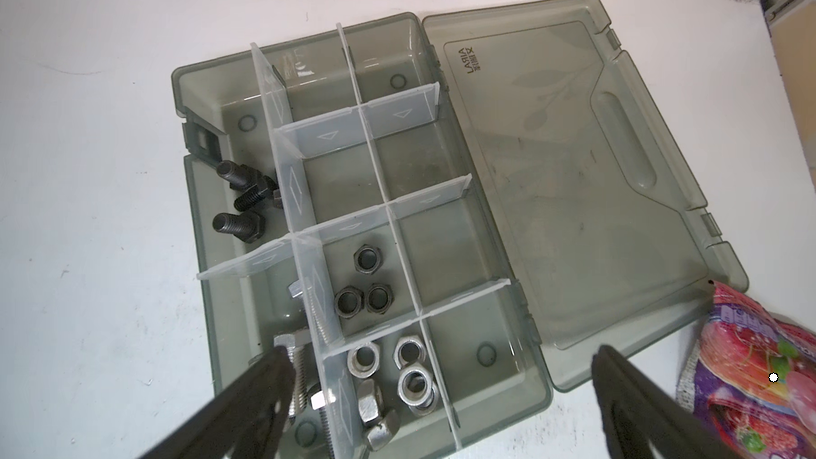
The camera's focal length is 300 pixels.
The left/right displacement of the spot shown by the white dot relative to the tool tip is 23.1 cm right.
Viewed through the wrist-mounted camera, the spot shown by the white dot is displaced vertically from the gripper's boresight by 11.7 cm down.
